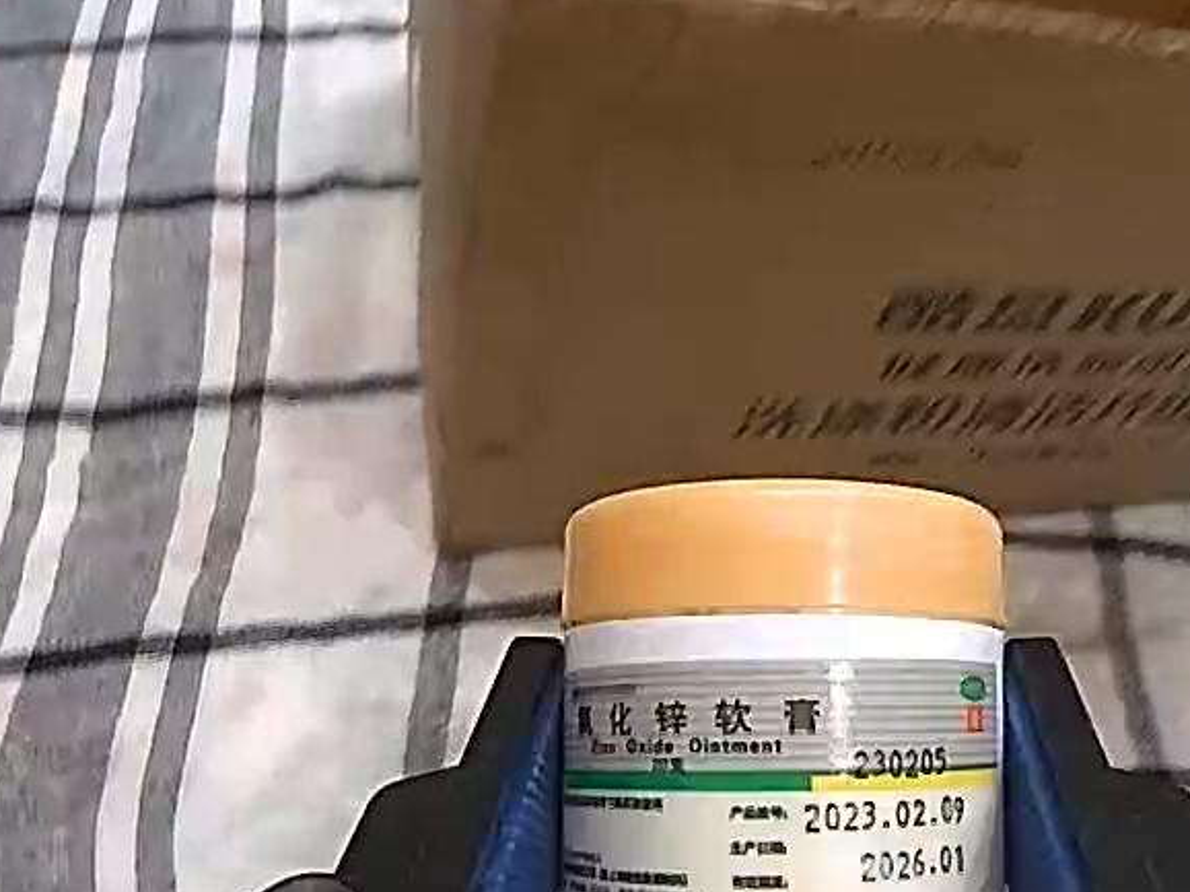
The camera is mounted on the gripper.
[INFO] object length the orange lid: 37 millimetres
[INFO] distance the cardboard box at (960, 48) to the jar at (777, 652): 89 millimetres
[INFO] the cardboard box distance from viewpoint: 154 millimetres
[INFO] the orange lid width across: 10 millimetres
